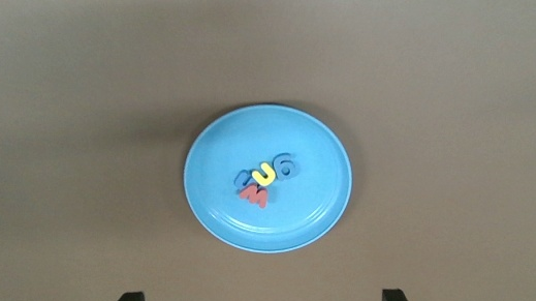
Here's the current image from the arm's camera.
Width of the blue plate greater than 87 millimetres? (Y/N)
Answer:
Y
